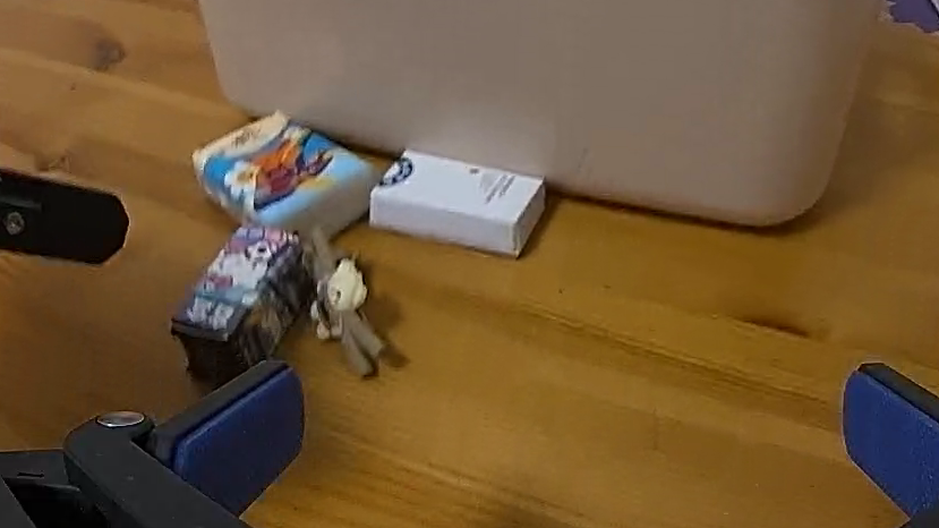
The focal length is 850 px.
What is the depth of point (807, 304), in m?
0.289
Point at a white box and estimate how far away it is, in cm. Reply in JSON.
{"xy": [458, 201], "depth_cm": 30.4}
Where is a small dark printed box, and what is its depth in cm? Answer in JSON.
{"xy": [242, 303], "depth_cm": 24.6}
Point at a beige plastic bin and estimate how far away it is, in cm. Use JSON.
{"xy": [548, 48], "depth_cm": 28.1}
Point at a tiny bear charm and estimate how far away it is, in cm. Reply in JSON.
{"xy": [347, 297], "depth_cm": 25.6}
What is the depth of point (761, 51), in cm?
26.2
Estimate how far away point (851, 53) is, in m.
0.268
